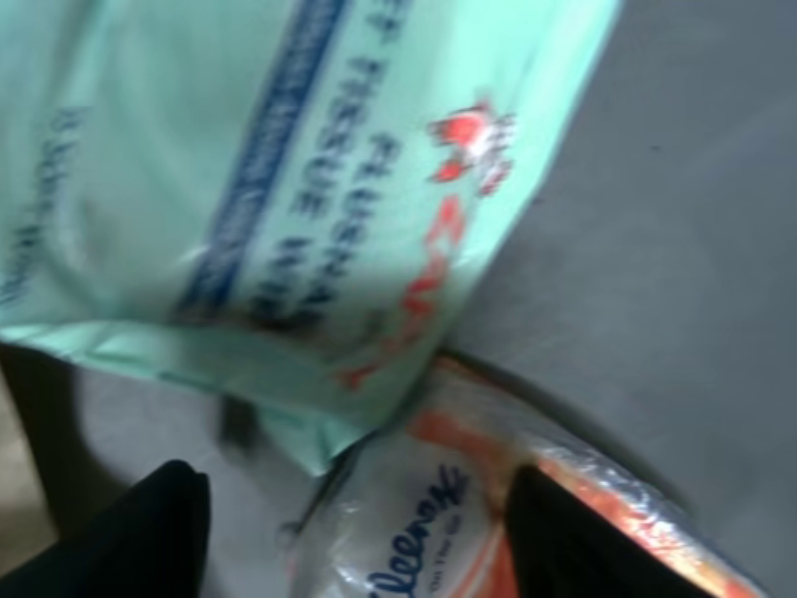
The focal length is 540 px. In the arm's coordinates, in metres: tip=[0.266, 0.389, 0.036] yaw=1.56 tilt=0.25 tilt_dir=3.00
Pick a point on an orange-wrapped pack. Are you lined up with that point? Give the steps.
Orange-wrapped pack: pixel (485, 499)
Where the gripper would land: (348, 484)
Offset right in the picture ~ 0.025 m
Offset up in the picture ~ -0.003 m
Picture right, in the arm's axes = (cos(yaw), sin(yaw)) = (cos(1.56), sin(1.56)) = (0.011, 1.000)
Picture up, in the arm's axes = (-sin(yaw), cos(yaw)) = (-1.000, 0.011)
Move = offset right * picture right + offset up * picture up = 0.025 * (0.011, 1.000) + (-0.003) * (-1.000, 0.011) = (0.003, 0.025) m
Goal = tip + move = (0.266, 0.389) + (0.003, 0.025) = (0.269, 0.414) m
Length of the move = sqrt(0.003**2 + 0.025**2) = 0.025 m
Lined up (within 0.02 m)? 0.025 >= 0.02, so no
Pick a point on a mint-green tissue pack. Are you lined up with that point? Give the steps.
Mint-green tissue pack: pixel (234, 181)
Where the gripper would land: (348, 484)
Offset right in the picture ~ -0.013 m
Offset up in the picture ~ 0.053 m
Picture right, in the arm's axes = (cos(yaw), sin(yaw)) = (cos(1.56), sin(1.56)) = (0.011, 1.000)
Picture up, in the arm's axes = (-sin(yaw), cos(yaw)) = (-1.000, 0.011)
Move = offset right * picture right + offset up * picture up = -0.013 * (0.011, 1.000) + 0.053 * (-1.000, 0.011) = (-0.053, -0.012) m
Goal = tip + move = (0.266, 0.389) + (-0.053, -0.012) = (0.213, 0.377) m
Length of the move = sqrt((-0.053)**2 + (-0.012)**2) = 0.054 m
Lined up (within 0.02 m)? 0.054 >= 0.02, so no
